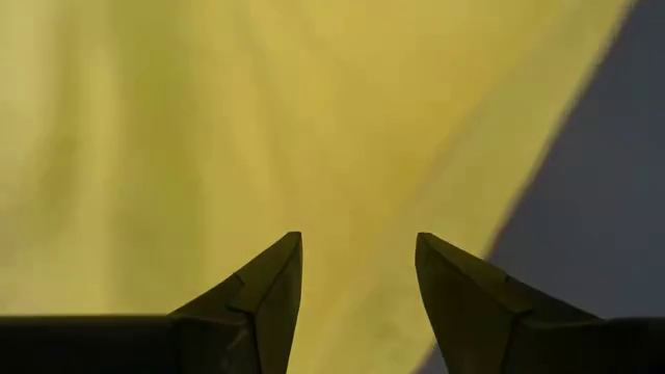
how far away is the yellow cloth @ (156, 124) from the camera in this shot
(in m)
0.164m
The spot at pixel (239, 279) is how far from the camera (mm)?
71mm
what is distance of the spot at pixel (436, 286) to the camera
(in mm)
88mm
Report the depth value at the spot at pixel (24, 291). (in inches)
7.8in
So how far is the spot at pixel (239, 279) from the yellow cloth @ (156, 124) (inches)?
4.9in
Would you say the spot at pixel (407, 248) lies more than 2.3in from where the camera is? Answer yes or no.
yes
